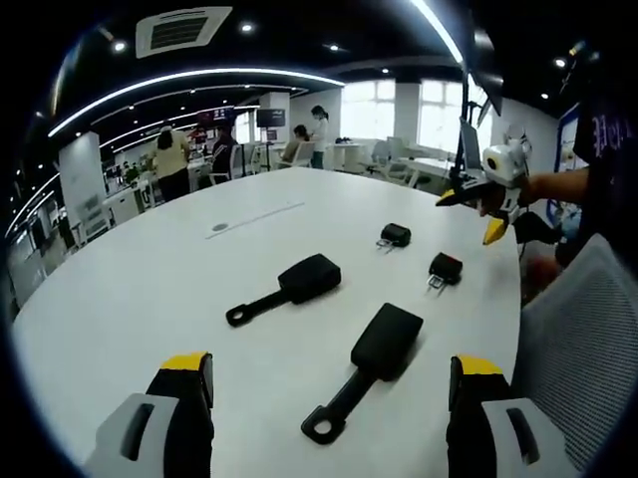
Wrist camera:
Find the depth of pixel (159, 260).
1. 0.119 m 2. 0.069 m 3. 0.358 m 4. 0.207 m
3.
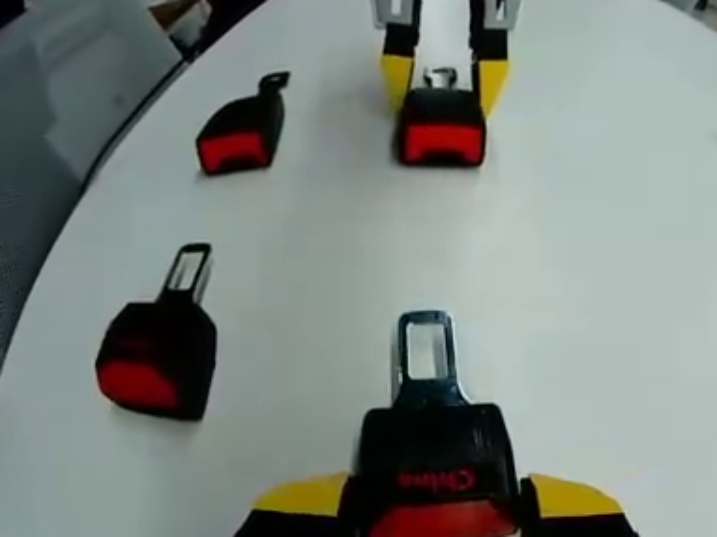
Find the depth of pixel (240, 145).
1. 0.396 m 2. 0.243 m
2.
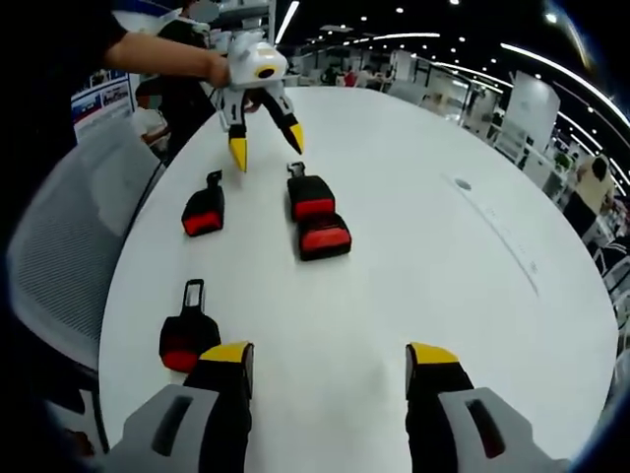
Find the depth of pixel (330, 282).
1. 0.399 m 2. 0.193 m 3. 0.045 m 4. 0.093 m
2.
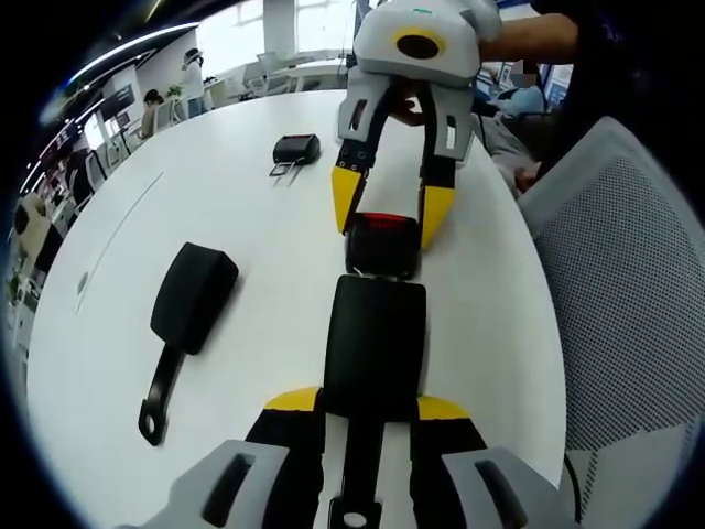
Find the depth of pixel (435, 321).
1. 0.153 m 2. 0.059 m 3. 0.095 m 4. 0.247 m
1.
